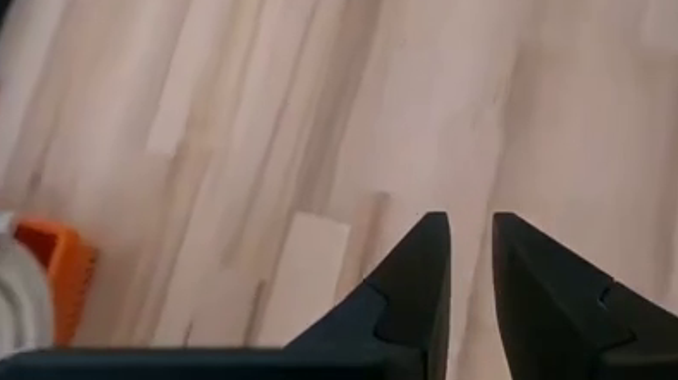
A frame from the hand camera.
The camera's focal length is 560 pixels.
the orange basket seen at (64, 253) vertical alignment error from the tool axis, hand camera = Down: 112 millimeters
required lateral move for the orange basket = Left
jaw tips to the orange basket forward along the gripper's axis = 179 millimeters
